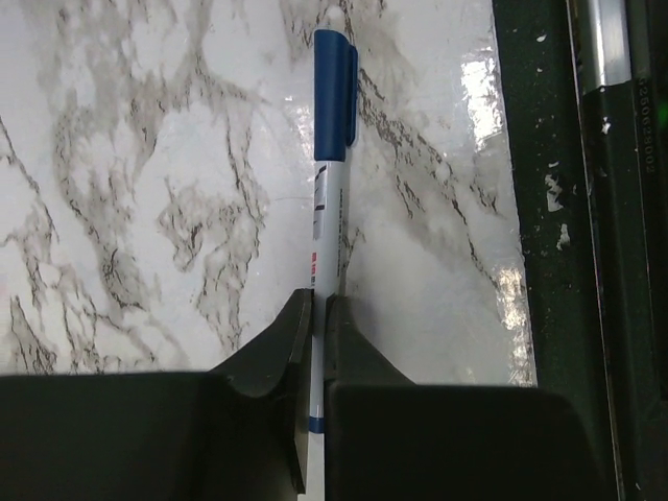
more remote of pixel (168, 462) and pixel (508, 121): pixel (508, 121)
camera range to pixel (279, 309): 0.16 meters
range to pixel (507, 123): 0.14 meters
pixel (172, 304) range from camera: 0.16 meters
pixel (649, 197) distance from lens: 0.13 meters
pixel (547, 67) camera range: 0.14 meters
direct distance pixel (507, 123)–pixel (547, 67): 0.02 meters
